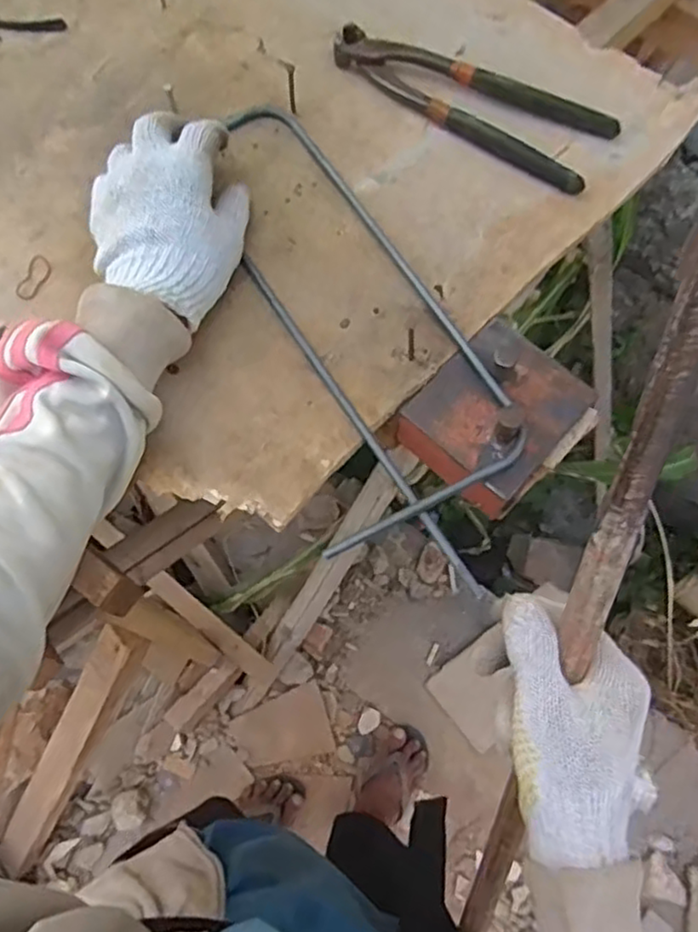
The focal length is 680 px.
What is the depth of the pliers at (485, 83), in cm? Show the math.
Opposite edges: (332, 52), (583, 179)
Actual size parallel to the image plane ≈ 21.7 cm
Size in pixels = √((583 - 332)² + (179 - 52)²) = 281 px
Distance from the camera = focal length · actual size / size in pixels = 680 · 21.7 / 281 = 52.5 cm
